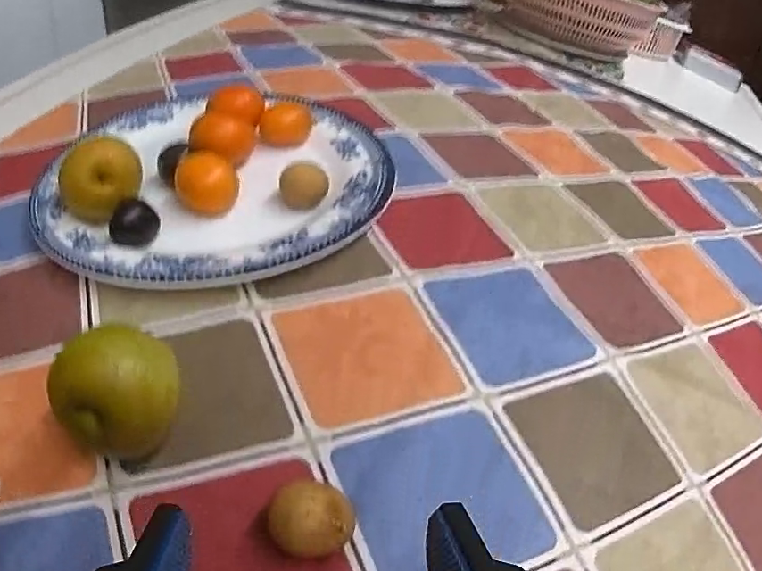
Which way would a fan aimed from the small brown round fruit near (308, 517) at the dark small fruit near (134, 222) push the air, left or right as seen by the camera? Return JSON.
=> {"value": "left"}
To move the dark small fruit near (134, 222) off the picture by the shortest route, should it be slid right or left? Return JSON.
=> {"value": "left"}
After turning the picture upside down, would the dark small fruit near (134, 222) end up nearer the bottom edge than the small brown round fruit near (308, 517)? Return JSON.
=> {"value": "yes"}
